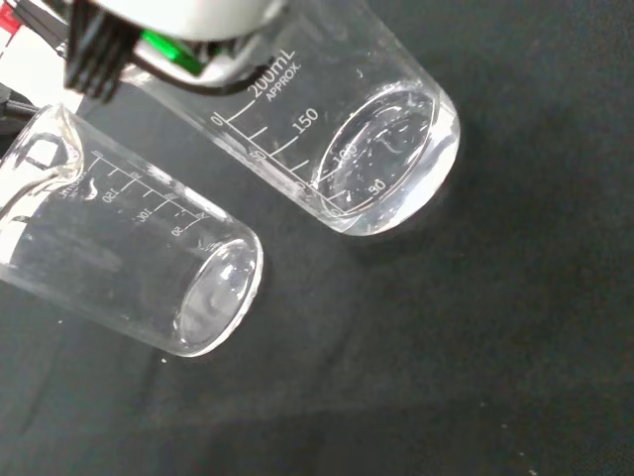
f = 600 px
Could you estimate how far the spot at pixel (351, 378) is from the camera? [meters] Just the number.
0.188
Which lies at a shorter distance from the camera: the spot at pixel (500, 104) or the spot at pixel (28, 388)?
spot at pixel (500, 104)
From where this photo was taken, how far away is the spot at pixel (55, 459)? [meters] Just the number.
0.298
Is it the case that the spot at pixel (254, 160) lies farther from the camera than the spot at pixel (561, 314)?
Yes.
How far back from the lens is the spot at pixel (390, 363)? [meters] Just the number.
0.180
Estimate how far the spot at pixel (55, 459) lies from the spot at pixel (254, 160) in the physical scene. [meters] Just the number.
0.204
